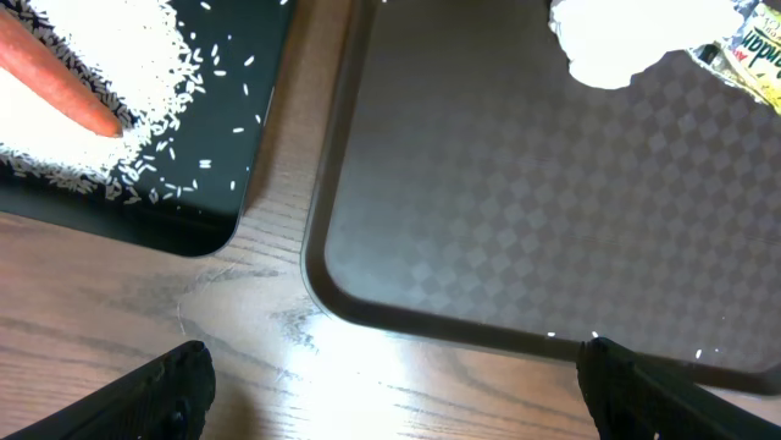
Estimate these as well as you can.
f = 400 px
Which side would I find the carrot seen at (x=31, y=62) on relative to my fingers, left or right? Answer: Left.
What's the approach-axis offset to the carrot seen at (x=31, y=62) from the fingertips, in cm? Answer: The carrot seen at (x=31, y=62): 15.4cm.
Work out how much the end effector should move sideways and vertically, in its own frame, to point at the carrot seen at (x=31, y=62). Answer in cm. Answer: The gripper should go 19.3cm to the left and 5.5cm up.
